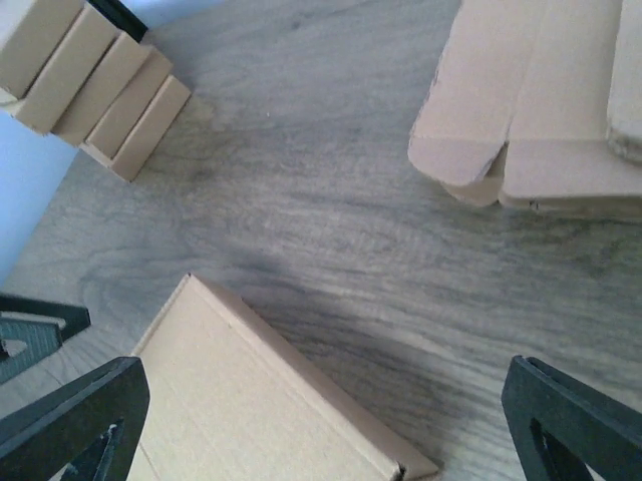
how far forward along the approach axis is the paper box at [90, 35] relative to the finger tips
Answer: 0.362 m.
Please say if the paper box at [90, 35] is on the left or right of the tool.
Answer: Left.
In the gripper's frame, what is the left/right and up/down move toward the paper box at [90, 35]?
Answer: Left by 0.234 m; up by 0.093 m.
